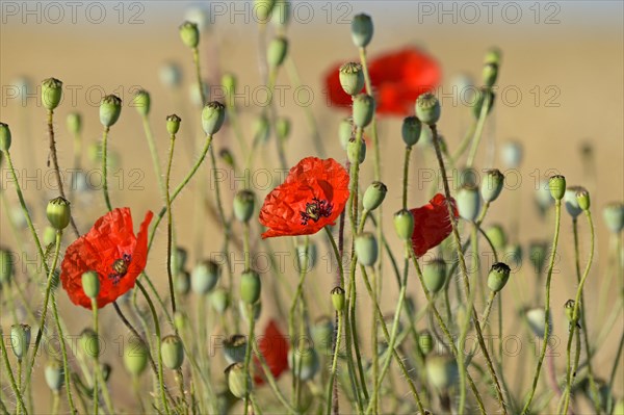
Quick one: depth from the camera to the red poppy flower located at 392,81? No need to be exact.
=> 101 cm
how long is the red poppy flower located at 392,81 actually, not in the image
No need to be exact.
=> 7 cm
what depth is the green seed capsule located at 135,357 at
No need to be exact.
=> 60 cm
